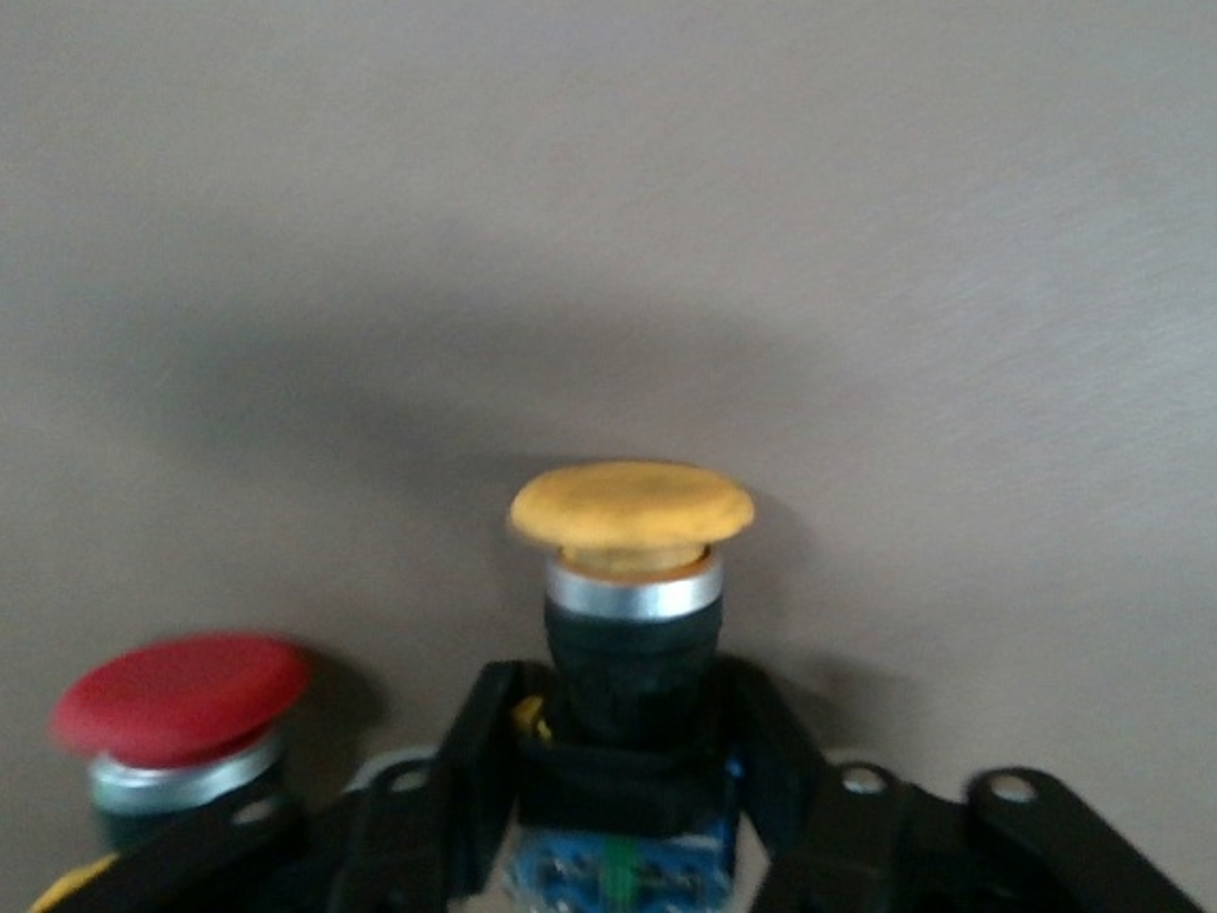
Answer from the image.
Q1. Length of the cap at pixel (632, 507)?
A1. Somewhere around 0.041 metres.

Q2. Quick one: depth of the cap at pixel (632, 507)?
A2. Maybe 0.131 metres.

